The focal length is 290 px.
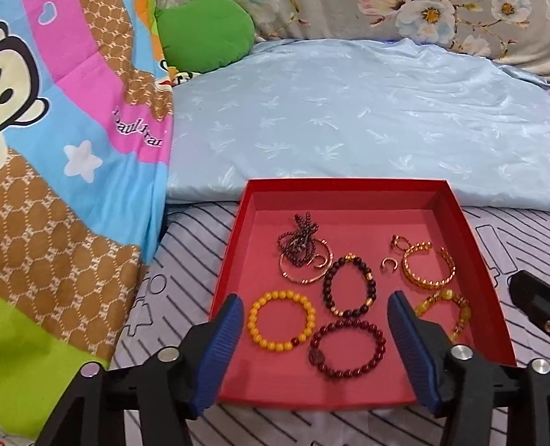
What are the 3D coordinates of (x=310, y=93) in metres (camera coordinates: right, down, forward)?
(0.065, -0.260, 0.537)

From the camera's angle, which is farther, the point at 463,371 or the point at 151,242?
the point at 151,242

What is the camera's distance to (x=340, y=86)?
1.837 ft

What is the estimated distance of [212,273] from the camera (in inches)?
12.01

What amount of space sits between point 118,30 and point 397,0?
2.749 feet

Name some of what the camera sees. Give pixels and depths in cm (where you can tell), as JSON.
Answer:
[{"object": "orange bead bracelet", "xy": [281, 318]}, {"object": "green cushion", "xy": [202, 33], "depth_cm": 71.2}, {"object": "red tray", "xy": [351, 187], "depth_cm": 32.1}, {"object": "cartoon monkey blanket", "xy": [31, 103]}, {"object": "dark bead string", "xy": [298, 244]}, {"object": "light blue quilt", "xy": [384, 117], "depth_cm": 44.5}]

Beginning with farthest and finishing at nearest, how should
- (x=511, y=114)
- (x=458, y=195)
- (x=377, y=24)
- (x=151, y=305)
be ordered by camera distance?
(x=377, y=24) → (x=511, y=114) → (x=458, y=195) → (x=151, y=305)

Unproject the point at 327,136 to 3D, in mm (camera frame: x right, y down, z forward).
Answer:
(76, -128, 410)

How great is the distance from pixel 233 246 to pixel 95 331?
0.188 m

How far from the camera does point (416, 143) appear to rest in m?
0.381

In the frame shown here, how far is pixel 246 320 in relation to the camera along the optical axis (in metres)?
0.260

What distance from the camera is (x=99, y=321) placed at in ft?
0.872

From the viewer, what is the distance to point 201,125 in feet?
1.563

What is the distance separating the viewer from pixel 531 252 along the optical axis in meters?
0.251

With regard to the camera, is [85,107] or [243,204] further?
[85,107]

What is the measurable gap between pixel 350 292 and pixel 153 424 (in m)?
0.239

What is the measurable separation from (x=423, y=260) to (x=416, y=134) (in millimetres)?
225

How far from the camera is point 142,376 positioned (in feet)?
0.224
